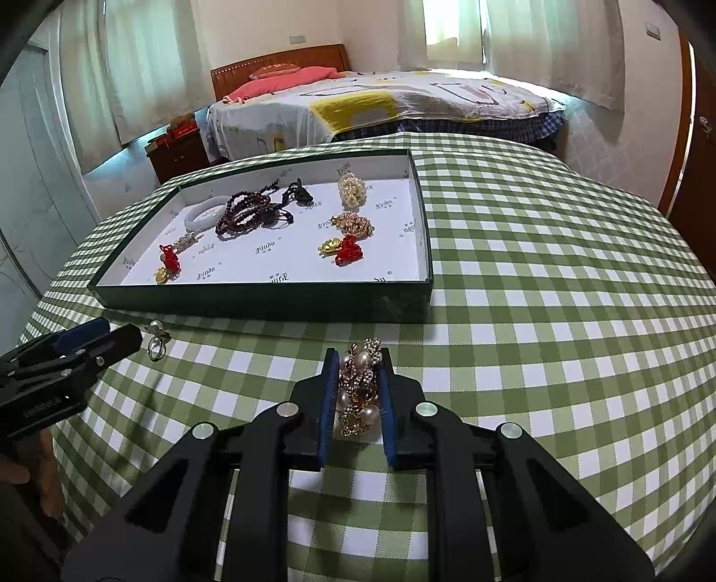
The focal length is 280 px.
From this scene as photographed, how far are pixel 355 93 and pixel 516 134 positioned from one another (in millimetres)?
742

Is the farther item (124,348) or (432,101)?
(432,101)

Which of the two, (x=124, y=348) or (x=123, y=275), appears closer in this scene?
(x=124, y=348)

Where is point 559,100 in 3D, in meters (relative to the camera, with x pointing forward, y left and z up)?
(0.931, -1.100, 1.031)

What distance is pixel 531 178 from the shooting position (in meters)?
0.29

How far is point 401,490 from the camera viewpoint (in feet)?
0.32

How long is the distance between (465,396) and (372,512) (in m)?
0.07

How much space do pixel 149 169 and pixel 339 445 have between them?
269.5 cm

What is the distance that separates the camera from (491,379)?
13.0 cm

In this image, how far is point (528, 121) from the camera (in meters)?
0.86

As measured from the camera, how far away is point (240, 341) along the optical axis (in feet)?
0.54

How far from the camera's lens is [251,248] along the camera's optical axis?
235mm

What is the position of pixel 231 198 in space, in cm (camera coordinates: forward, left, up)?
(28.0, 14.5, 10.3)

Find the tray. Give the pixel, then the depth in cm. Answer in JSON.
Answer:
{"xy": [268, 303], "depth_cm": 16.0}

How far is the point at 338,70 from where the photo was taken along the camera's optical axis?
83.79 inches

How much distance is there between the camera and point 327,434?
0.07m

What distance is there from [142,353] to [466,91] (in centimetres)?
117.0

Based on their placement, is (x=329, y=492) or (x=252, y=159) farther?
(x=252, y=159)
